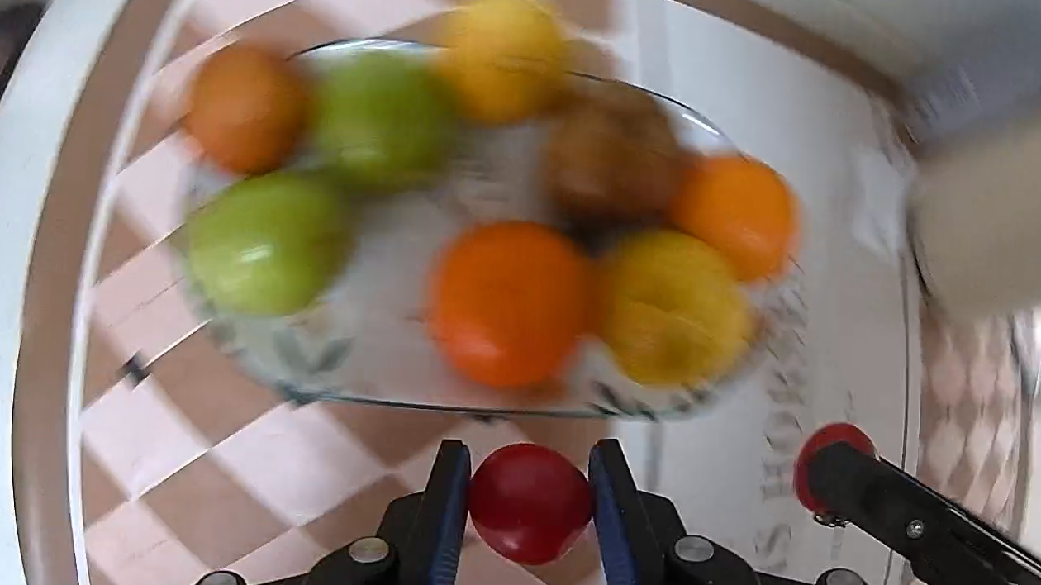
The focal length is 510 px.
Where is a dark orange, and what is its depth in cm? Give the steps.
Pixel: (510, 287)
Edges: (502, 388), (517, 222)
Apparent size = sqrt((517 - 502)^2 + (388 - 222)^2) = 167 px
Physical size ≈ 6.0 cm
Distance = focal length * physical size / apparent size = 510 * 6.0 / 167 = 18.3 cm
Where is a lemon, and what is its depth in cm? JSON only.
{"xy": [676, 316], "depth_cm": 17.3}
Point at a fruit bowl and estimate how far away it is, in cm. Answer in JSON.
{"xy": [358, 343], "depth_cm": 19.8}
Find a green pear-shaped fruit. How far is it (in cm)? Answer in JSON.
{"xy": [267, 246], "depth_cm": 15.1}
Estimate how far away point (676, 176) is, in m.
0.196
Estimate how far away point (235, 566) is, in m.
0.180
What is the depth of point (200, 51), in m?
0.201
